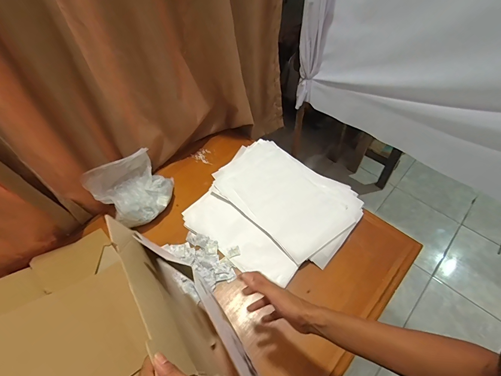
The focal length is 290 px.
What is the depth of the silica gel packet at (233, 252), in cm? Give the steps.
Edges: (225, 256), (240, 251)
Real size ≈ 4.3 cm
Apparent size = √((240 − 225)² + (256 − 251)²) = 16 px
Depth = focal length × real size / apparent size = 290 × 4.3 / 16 = 77.9 cm
